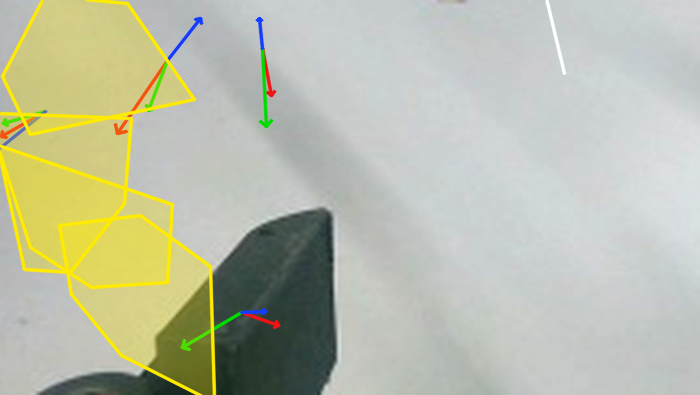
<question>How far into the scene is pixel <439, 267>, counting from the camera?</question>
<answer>~0.170 m</answer>
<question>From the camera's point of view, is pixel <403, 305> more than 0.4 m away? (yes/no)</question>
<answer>no</answer>
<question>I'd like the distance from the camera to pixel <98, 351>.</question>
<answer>~0.172 m</answer>
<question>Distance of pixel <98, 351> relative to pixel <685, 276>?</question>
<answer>~0.138 m</answer>
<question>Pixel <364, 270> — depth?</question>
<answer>~0.173 m</answer>
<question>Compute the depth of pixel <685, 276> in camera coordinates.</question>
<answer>~0.158 m</answer>
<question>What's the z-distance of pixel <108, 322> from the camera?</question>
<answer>~0.176 m</answer>
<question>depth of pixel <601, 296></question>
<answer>~0.159 m</answer>
